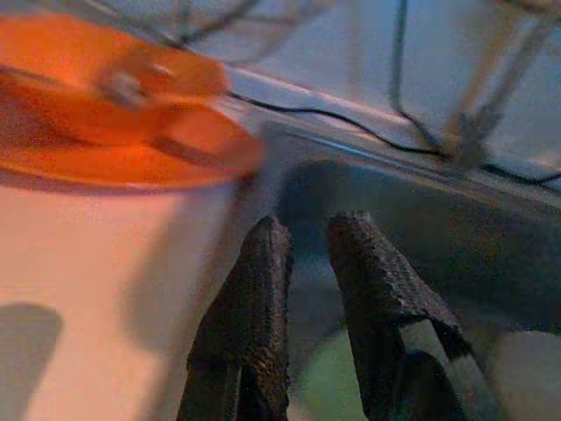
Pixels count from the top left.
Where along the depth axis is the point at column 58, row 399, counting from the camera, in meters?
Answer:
~0.123 meters
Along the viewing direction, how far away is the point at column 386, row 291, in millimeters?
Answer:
~67 millimeters
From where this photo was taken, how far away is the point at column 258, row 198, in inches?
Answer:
~11.0 inches
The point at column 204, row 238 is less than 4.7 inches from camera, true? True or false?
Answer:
false
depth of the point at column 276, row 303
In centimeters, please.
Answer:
~6.9 centimeters
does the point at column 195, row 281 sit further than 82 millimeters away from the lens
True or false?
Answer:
true
